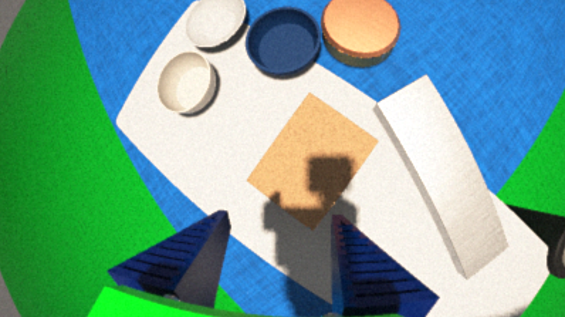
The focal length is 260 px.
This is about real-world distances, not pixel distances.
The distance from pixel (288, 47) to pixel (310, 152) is 129mm.
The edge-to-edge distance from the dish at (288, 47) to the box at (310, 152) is 31mm.
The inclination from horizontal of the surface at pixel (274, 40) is 0°.
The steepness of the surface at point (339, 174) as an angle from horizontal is 0°.
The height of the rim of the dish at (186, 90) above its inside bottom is 30mm.
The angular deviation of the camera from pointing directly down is 11°.
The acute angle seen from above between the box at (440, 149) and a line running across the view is 60°.
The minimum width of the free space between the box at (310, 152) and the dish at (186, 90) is 92mm.
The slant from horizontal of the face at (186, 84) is 2°.
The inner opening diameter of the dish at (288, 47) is 75mm.
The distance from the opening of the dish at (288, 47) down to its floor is 23mm.
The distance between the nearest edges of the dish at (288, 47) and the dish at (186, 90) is 42mm.
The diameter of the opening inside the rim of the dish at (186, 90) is 70mm.
